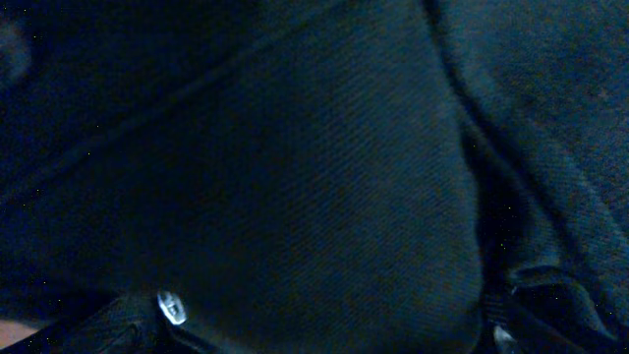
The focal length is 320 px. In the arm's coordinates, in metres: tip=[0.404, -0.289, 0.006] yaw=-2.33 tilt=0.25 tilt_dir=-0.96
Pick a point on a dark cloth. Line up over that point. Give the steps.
Dark cloth: pixel (307, 162)
Going straight down, the gripper lands at: (311, 290)
Offset right in the picture ≈ -0.002 m
Offset up in the picture ≈ 0.040 m
Picture right, in the arm's axes = (cos(yaw), sin(yaw)) = (cos(-2.33), sin(-2.33)) = (-0.688, -0.725)
Picture up, in the arm's axes = (-sin(yaw), cos(yaw)) = (0.725, -0.688)
Move = offset right × picture right + offset up × picture up = -0.002 × (-0.688, -0.725) + 0.040 × (0.725, -0.688) = (0.030, -0.026) m
Target = tip + move = (0.404, -0.289) + (0.030, -0.026) = (0.434, -0.315) m
Length of the move = √(0.030² + (-0.026)²) = 0.040 m
Lined up already (within 0.02 m)? 0.040 ≥ 0.02, so no
